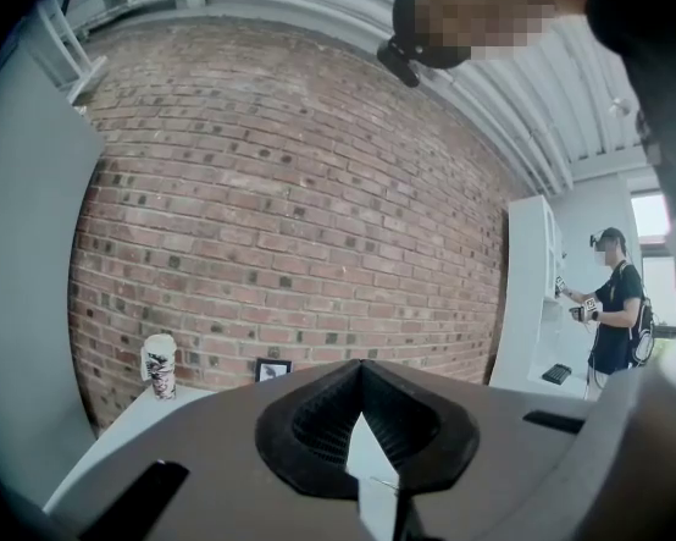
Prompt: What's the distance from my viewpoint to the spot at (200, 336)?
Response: Roughly 0.490 meters.

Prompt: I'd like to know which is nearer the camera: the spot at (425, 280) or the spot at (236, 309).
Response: The closer one is the spot at (236, 309).

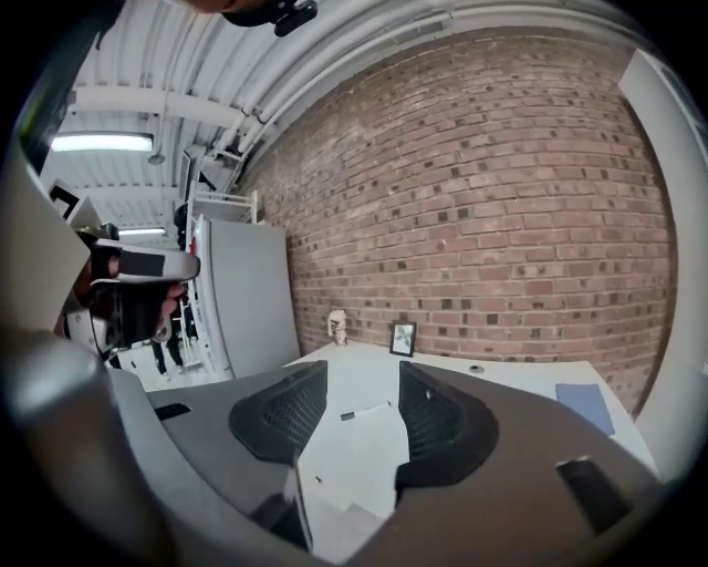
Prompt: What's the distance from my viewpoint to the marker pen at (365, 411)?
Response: Roughly 0.386 meters.

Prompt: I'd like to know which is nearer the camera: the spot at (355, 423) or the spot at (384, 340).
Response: The closer one is the spot at (355, 423).

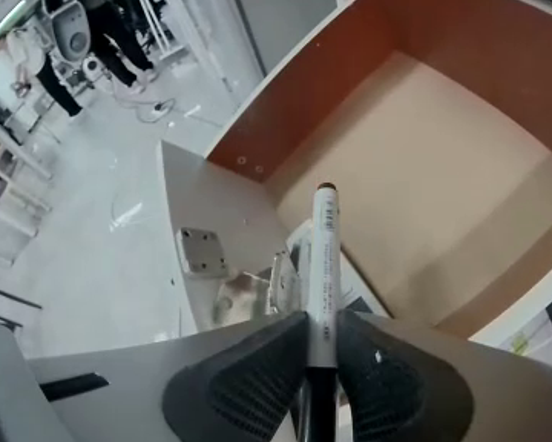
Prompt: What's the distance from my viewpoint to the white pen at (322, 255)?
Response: Roughly 0.120 meters.

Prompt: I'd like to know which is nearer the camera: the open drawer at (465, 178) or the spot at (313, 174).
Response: The closer one is the open drawer at (465, 178).

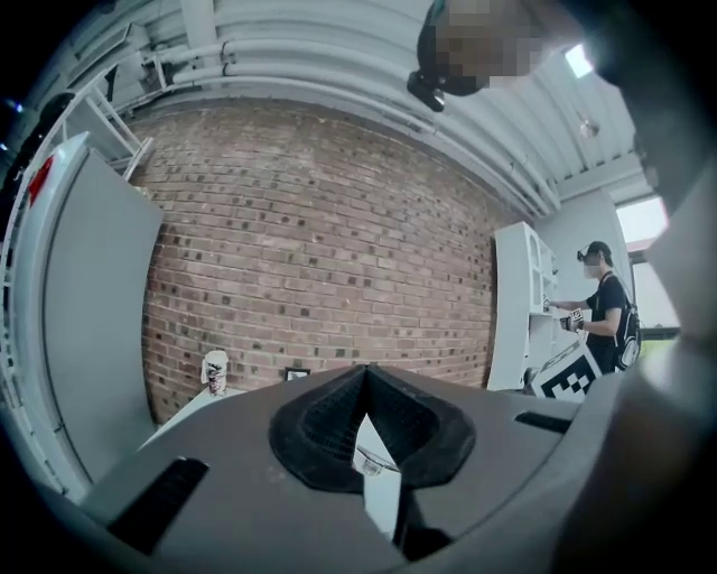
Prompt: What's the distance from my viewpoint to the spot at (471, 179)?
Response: Roughly 1.206 meters.

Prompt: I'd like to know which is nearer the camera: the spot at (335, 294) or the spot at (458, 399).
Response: The closer one is the spot at (458, 399).

